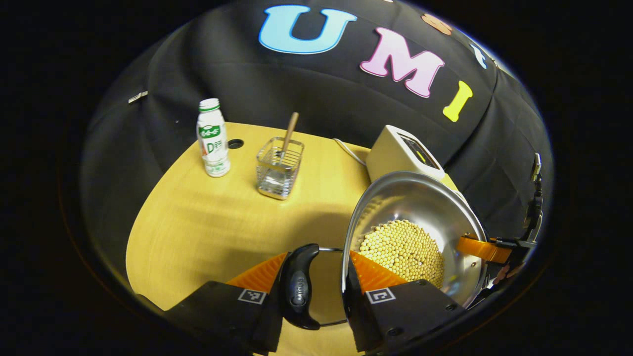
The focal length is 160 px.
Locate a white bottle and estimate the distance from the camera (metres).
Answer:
(212, 138), 0.248 metres

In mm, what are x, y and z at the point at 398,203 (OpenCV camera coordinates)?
(119, 37, 220)

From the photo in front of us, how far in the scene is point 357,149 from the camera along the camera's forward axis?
57.8cm

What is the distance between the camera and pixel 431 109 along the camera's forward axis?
55.1 cm

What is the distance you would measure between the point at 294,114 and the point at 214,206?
0.909 ft

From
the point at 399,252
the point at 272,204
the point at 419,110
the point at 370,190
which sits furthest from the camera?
the point at 419,110

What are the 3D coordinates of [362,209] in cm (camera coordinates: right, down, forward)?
(4.2, 3.1, 15.1)

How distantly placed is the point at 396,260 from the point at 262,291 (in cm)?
17.9

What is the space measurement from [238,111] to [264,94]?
0.426 feet

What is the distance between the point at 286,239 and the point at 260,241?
48 mm

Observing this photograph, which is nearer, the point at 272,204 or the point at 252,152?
the point at 272,204

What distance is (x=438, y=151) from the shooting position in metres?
0.758

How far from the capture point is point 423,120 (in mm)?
606

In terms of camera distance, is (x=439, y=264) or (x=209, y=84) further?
(x=209, y=84)

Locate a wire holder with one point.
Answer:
(279, 168)

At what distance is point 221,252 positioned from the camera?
0.212 metres

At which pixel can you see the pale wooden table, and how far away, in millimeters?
(198, 227), 225 millimeters

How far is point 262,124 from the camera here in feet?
1.947

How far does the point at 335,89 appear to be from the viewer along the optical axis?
0.516 m

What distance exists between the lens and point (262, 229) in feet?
0.899
